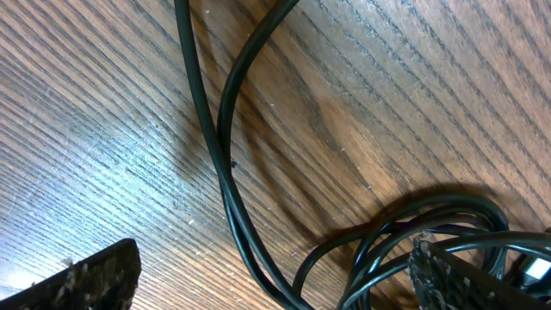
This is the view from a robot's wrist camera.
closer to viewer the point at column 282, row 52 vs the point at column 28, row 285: The point at column 282, row 52
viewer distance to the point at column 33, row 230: 123 millimetres
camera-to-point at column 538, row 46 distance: 101 millimetres
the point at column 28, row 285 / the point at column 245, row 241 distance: 114 millimetres
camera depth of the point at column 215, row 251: 136 millimetres
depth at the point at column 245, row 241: 122 millimetres
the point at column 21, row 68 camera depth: 93 millimetres
